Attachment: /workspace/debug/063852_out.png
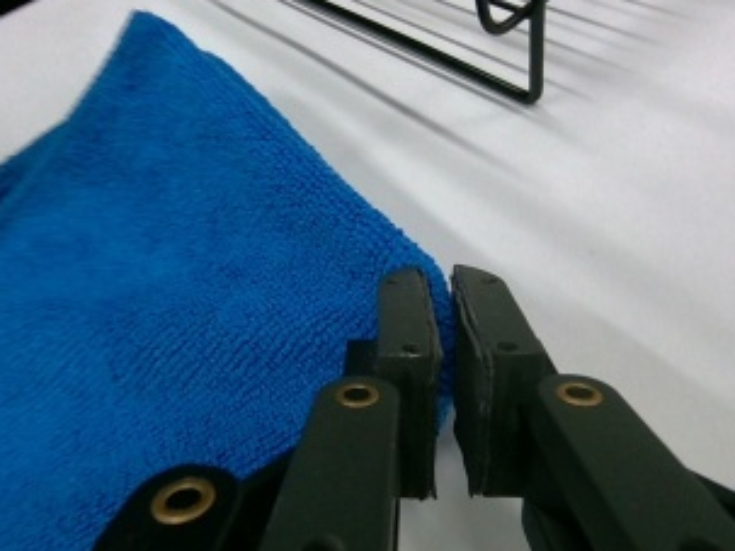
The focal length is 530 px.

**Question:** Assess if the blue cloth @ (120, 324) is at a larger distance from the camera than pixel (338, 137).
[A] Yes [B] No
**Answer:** B

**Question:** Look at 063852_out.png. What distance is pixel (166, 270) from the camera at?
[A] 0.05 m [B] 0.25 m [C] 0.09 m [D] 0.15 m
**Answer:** D

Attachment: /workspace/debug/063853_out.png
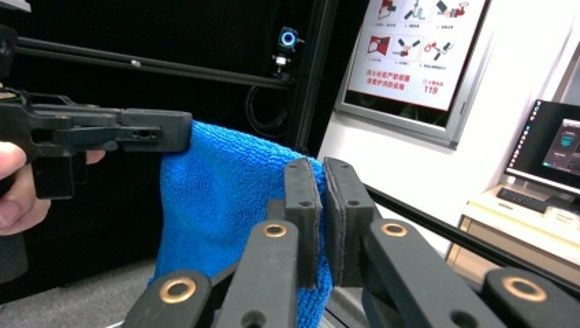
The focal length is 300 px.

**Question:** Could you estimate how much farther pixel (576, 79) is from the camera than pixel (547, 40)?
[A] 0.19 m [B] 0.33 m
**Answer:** A

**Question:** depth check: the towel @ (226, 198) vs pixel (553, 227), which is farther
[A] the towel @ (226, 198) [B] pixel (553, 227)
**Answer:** B

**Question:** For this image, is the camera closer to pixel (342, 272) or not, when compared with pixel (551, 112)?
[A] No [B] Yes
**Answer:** B

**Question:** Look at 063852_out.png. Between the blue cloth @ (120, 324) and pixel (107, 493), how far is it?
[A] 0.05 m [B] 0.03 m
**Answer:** A

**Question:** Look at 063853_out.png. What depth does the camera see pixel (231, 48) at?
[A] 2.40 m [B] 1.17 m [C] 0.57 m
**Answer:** B

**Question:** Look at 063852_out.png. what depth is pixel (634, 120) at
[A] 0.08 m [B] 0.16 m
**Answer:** B

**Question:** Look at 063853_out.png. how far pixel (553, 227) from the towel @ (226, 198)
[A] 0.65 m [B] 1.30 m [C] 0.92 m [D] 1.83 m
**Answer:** B

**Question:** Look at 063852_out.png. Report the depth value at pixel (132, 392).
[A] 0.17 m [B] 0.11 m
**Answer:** B

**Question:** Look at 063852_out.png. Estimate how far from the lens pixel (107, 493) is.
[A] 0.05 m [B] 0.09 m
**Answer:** B

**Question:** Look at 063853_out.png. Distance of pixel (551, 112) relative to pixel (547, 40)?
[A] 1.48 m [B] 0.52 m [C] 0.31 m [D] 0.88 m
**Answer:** C

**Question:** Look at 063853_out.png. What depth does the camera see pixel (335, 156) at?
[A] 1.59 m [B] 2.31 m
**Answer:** A

